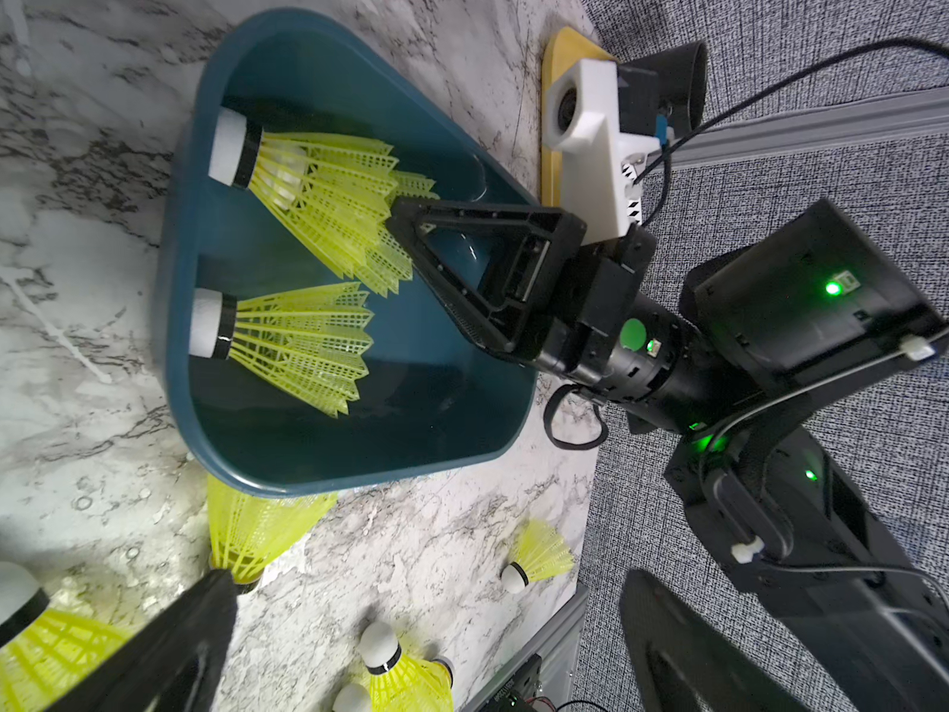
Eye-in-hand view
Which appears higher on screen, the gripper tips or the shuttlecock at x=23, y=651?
In the picture, the gripper tips appear higher than the shuttlecock at x=23, y=651.
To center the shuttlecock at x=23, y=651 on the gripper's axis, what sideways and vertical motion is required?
Aligning the claw with the shuttlecock at x=23, y=651 in the gripper's own frame takes 12.8 cm to the left and 4.7 cm down.
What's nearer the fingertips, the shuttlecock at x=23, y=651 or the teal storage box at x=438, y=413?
The shuttlecock sits closer.
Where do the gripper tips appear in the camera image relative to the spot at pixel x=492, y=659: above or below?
The gripper tips appear above the spot at pixel x=492, y=659 in the camera image.
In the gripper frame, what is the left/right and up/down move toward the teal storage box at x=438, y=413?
Go 1.4 cm to the right and 7.9 cm down.
